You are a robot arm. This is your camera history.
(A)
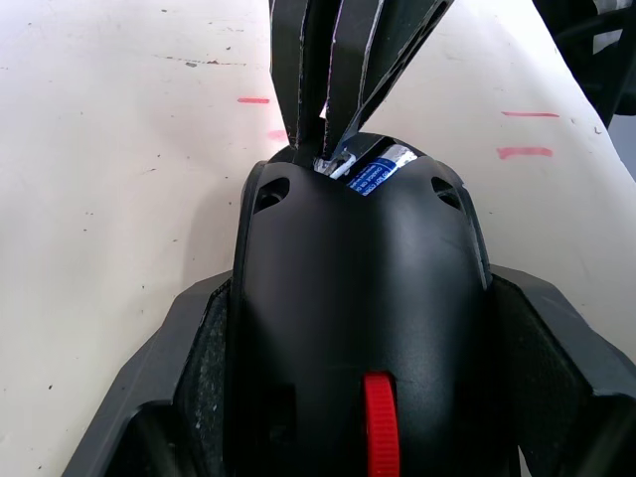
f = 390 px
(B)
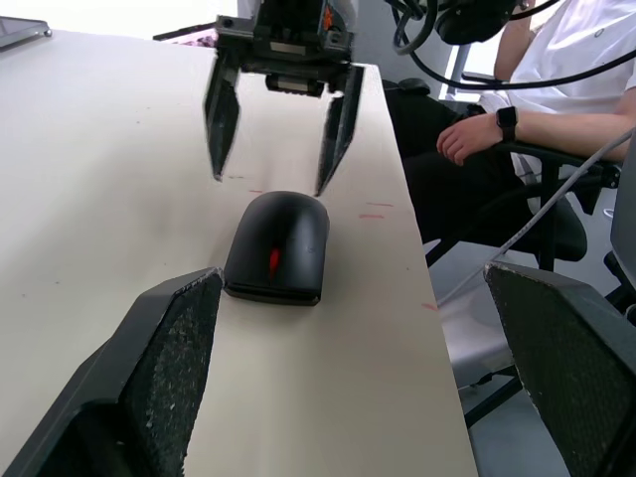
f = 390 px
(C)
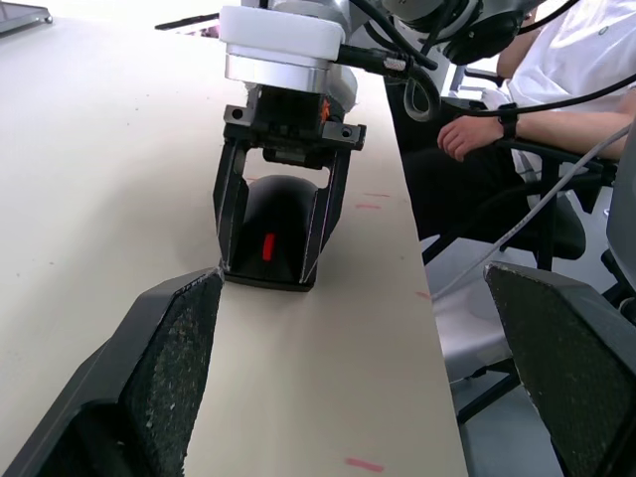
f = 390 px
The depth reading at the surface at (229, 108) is 20.9 cm.
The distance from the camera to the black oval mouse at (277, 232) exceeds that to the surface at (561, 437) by 16.4 cm.
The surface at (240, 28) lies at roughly 14.3 cm from the camera.
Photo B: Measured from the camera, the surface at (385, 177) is 36.8 cm away.
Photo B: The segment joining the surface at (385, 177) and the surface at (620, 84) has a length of 76.6 cm.
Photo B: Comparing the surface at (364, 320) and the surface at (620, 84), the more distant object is the surface at (620, 84).
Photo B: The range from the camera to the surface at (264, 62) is 22.7 cm.
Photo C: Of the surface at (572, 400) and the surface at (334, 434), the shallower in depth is the surface at (572, 400).
